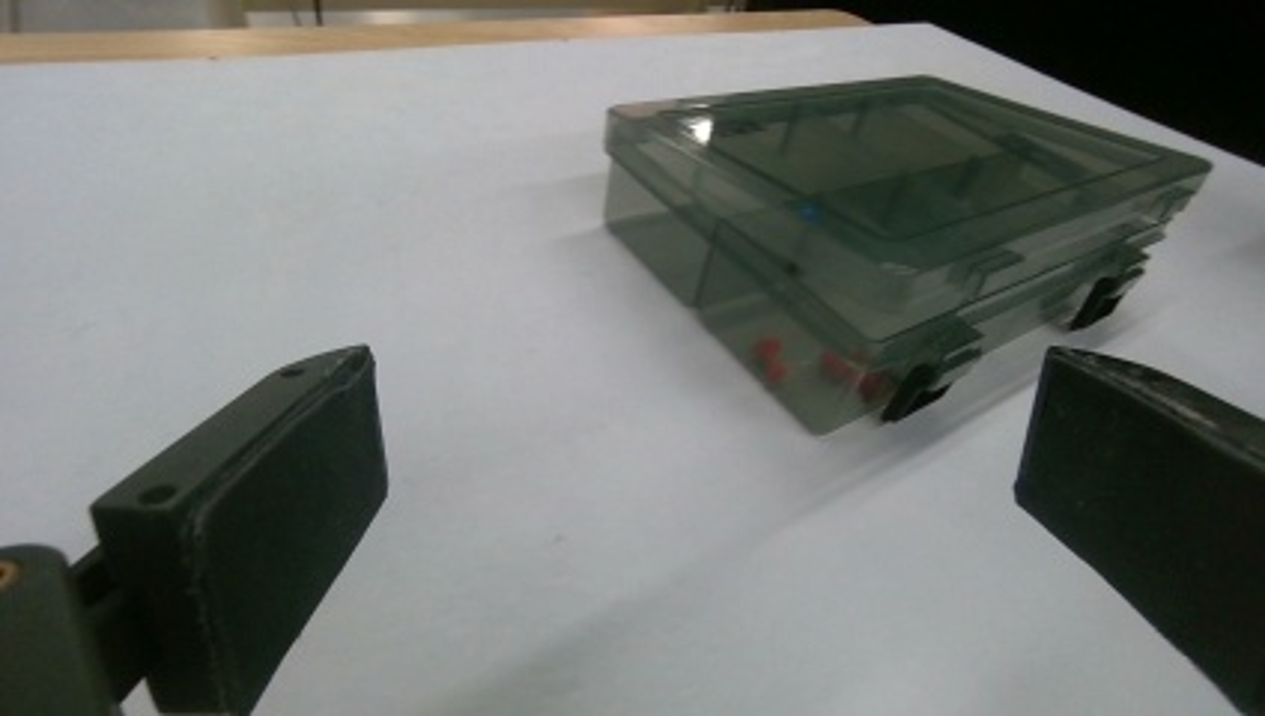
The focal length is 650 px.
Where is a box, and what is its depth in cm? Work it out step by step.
Location: (896, 207)
Edges: (654, 274), (1165, 228)
Span in the image = sqrt((1165 - 654)^2 + (274 - 228)^2) = 513 px
Real span ≈ 20.5 cm
Depth = focal length * real span / span in the image = 650 * 20.5 / 513 = 26.0 cm
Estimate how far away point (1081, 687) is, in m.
0.15
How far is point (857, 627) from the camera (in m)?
0.16
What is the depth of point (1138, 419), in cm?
7.5
